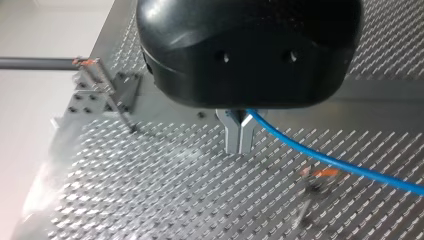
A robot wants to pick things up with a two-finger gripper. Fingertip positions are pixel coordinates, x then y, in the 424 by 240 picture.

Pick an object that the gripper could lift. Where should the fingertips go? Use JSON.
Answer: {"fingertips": [[90, 90], [102, 58]]}

